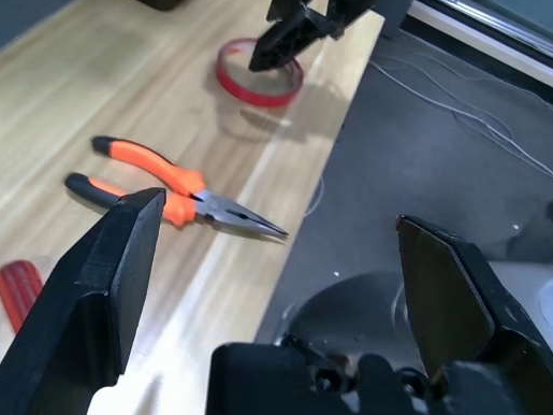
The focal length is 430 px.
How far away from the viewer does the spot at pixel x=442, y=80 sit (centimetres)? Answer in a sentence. It's about 166.9 centimetres away.
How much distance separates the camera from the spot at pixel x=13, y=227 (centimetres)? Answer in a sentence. It's roughly 28.1 centimetres from the lens.
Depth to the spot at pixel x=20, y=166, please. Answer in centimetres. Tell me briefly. Approximately 30.7 centimetres.
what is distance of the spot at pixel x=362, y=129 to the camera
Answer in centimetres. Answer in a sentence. The camera is 134.9 centimetres from the spot at pixel x=362, y=129.
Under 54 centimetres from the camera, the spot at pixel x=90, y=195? yes
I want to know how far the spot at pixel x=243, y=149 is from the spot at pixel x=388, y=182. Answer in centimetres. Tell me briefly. Somewhere around 94.4 centimetres.
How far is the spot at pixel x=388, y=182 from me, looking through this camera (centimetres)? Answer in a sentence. The spot at pixel x=388, y=182 sits about 124.8 centimetres away.
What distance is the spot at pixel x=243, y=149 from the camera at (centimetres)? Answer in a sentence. It's about 37.2 centimetres away.
